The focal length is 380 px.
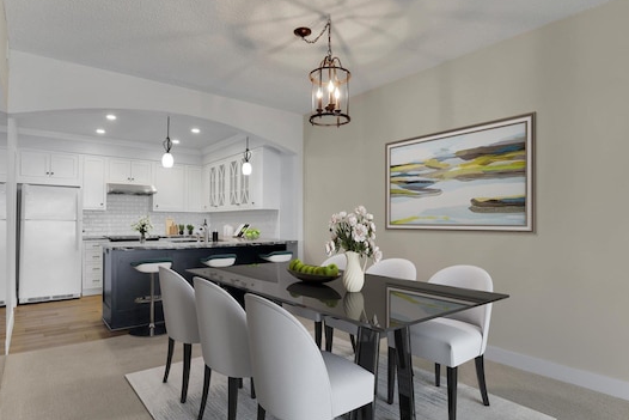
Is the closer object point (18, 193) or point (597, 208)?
point (597, 208)

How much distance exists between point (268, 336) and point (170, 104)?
3.38 m

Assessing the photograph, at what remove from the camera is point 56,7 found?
267 centimetres

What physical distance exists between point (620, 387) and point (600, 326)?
40 centimetres

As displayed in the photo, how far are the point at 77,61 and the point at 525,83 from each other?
13.0 ft

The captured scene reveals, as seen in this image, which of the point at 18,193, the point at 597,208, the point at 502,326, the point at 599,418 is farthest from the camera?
the point at 18,193

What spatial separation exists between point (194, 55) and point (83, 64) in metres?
1.13

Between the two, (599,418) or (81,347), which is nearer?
(599,418)

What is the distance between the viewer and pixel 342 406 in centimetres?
160

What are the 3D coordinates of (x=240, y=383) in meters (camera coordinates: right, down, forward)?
(-0.51, 1.19, 2.59)

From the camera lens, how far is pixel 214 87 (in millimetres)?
4279

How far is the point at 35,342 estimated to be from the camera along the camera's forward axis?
3.57m

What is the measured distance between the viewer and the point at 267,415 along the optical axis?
2.28 metres

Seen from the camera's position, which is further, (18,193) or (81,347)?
(18,193)

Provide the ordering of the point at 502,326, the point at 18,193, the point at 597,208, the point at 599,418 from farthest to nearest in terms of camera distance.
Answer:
the point at 18,193
the point at 502,326
the point at 597,208
the point at 599,418

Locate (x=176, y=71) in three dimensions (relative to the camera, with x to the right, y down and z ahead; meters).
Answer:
(-1.38, -1.38, 3.80)

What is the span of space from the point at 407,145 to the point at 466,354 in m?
2.29

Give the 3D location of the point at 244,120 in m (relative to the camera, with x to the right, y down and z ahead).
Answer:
(-0.88, -1.12, 4.78)

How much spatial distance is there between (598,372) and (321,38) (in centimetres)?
323

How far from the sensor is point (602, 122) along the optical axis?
2752 millimetres

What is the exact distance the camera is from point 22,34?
3.01 m

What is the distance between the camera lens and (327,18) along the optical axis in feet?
9.35

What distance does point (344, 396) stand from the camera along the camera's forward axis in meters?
1.61
